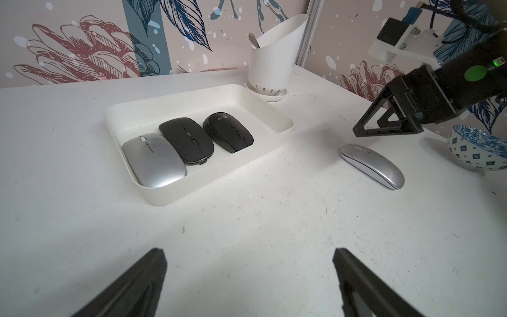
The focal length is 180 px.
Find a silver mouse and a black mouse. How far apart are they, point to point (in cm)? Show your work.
Silver mouse: pixel (363, 157), depth ≈ 32.3 cm
Black mouse: pixel (226, 130), depth ≈ 30.6 cm
Difference across the image ≈ 25.2 cm
Depth difference = 32.3 - 30.6 = 1.7 cm
Total distance = √(difference across the image² + depth difference²) = √(25.2² + 1.7²) = 25.3 cm
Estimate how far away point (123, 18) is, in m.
0.423
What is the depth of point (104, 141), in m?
0.279
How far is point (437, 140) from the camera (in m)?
0.474
